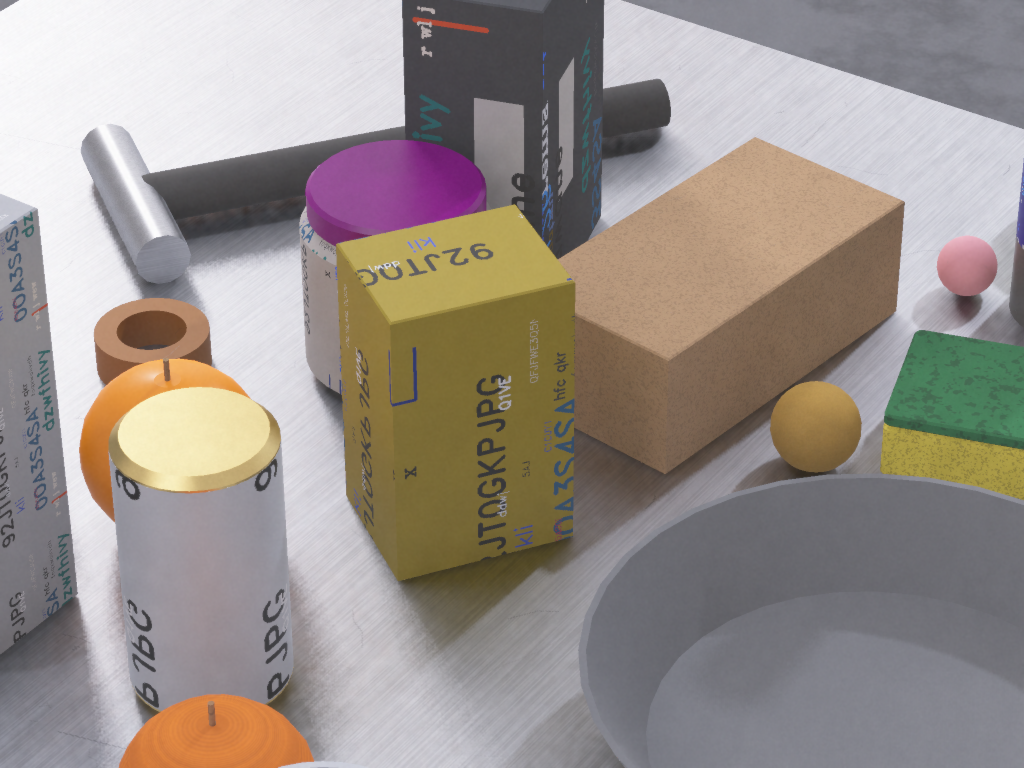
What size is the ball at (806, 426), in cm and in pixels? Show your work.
Physical size: about 3.9 cm
Endpoints: (770, 426), (861, 426)
Size in pixels = 861 - 770 = 91 px
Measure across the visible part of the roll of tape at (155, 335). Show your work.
Physical size: about 5.2 cm
Endpoints: (95, 347), (209, 326)
Size in pixels = sqrt((209 - 95)^2 + (347 - 326)^2) = 116 px
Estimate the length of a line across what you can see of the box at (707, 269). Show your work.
Physical size: about 10.6 cm
Endpoints: (657, 198), (789, 386)
Size in pixels = sqrt((789 - 657)^2 + (386 - 198)^2) = 230 px
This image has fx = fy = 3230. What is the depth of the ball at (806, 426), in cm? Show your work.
Depth = focal length * physical size / size in pixels = 3230 * 3.9 / 91 = 138.4 cm
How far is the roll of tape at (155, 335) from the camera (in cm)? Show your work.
Depth = focal length * physical size / size in pixels = 3230 * 5.2 / 116 = 144.8 cm
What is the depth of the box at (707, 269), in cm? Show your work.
Depth = focal length * physical size / size in pixels = 3230 * 10.6 / 230 = 148.9 cm
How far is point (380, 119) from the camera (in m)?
1.664
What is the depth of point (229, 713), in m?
1.179
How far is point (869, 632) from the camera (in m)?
1.318
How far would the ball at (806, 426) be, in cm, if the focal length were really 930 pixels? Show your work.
Depth = focal length * physical size / size in pixels = 930 * 3.9 / 91 = 39.9 cm
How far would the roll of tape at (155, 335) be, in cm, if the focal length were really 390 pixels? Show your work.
Depth = focal length * physical size / size in pixels = 390 * 5.2 / 116 = 17.5 cm
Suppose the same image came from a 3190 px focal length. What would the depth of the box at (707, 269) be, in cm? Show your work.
Depth = focal length * physical size / size in pixels = 3190 * 10.6 / 230 = 147.0 cm
